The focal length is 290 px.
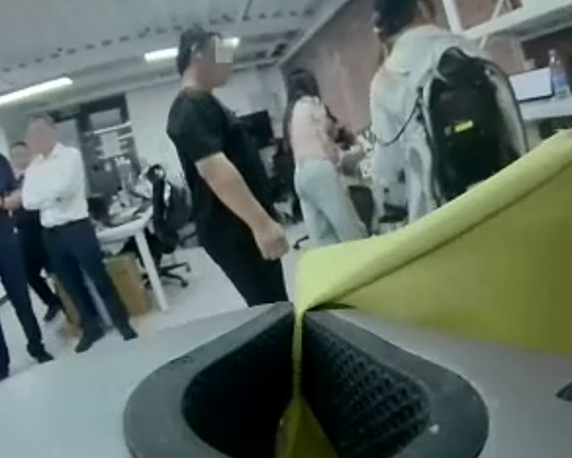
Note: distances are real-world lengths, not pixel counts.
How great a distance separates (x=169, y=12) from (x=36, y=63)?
6.448 ft

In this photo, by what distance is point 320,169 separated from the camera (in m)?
1.756

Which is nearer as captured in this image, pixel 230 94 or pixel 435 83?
pixel 435 83

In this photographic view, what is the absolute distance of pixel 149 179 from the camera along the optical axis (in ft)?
8.000

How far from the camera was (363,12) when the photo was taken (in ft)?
8.140

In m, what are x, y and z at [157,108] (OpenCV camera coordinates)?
(-1.989, -1.776, 4.047)

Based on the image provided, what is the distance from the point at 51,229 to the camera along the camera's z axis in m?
1.697

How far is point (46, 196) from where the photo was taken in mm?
1587

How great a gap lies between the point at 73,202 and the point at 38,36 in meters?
2.236

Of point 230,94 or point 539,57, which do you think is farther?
point 230,94

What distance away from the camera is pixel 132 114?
4.009 m

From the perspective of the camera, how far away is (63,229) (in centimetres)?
171.4

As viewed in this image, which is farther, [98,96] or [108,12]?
[98,96]

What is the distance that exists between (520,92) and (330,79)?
281.0 cm

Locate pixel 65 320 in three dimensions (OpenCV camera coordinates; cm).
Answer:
(-194.2, 90.3, 234.8)

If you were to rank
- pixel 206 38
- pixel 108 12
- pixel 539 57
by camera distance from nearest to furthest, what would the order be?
pixel 206 38 < pixel 539 57 < pixel 108 12

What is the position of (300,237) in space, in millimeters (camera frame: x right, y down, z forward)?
(155, 96, 3154)

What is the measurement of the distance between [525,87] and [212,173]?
1532 mm

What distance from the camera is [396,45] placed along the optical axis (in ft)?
2.589

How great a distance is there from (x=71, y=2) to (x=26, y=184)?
5.882ft

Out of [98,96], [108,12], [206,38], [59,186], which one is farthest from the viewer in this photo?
[98,96]

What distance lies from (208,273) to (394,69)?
8.148ft

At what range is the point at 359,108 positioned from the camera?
3248 millimetres
